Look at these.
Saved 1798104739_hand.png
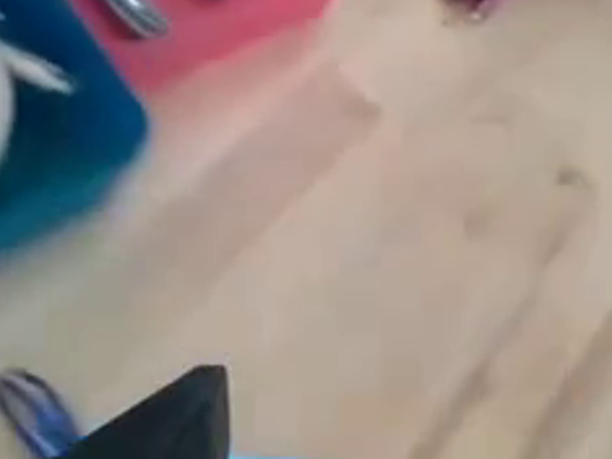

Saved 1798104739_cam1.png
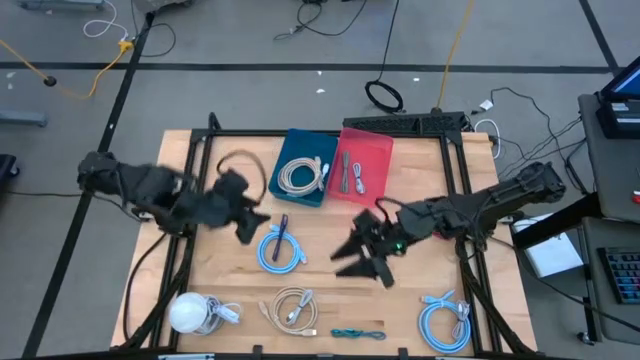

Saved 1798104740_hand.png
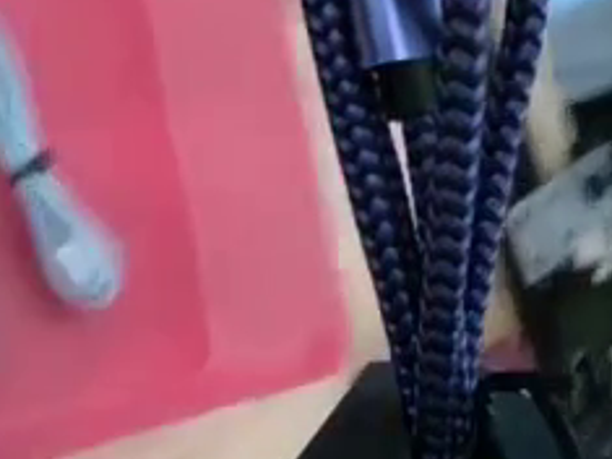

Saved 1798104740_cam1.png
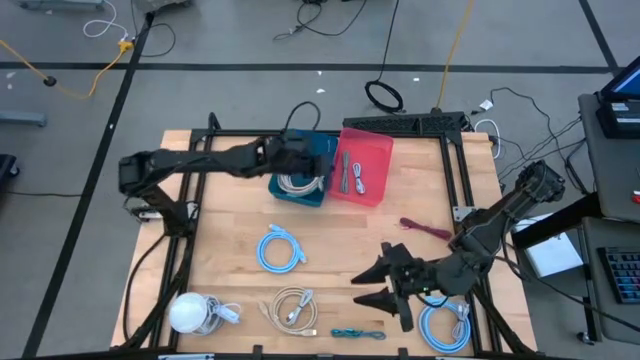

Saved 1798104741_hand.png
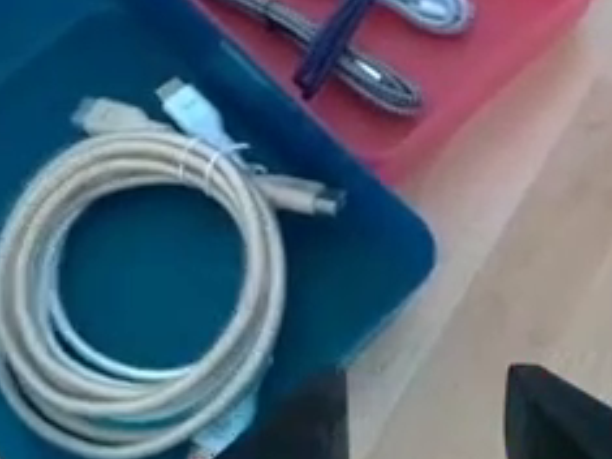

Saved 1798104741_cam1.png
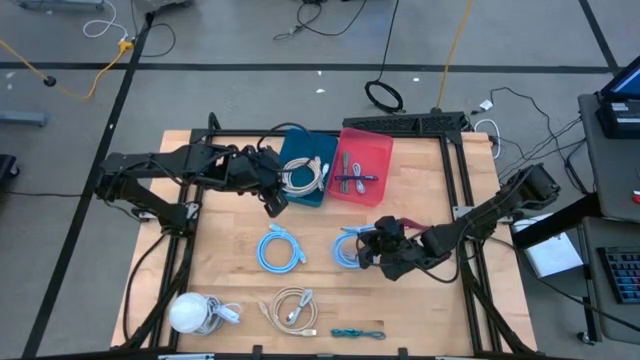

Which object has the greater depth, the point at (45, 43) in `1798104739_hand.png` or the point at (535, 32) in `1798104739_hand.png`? The point at (535, 32) in `1798104739_hand.png`.
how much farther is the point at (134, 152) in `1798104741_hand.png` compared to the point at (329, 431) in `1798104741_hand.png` 32.7 centimeters.
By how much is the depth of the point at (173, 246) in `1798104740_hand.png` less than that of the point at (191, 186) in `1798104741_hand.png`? 6.0 centimeters.
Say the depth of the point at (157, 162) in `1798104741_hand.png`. 41.0 centimeters.
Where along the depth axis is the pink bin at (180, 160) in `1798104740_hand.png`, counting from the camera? 36.8 centimeters.
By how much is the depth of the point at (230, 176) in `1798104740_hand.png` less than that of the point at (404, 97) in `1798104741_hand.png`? 5.6 centimeters.
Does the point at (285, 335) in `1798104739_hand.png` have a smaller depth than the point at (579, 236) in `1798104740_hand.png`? Yes.
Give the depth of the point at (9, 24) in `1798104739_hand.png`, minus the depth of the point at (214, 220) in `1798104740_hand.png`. 9.5 centimeters.
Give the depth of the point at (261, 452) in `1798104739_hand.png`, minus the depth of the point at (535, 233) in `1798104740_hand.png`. -13.5 centimeters.
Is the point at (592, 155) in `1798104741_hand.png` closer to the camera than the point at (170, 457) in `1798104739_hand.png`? No.
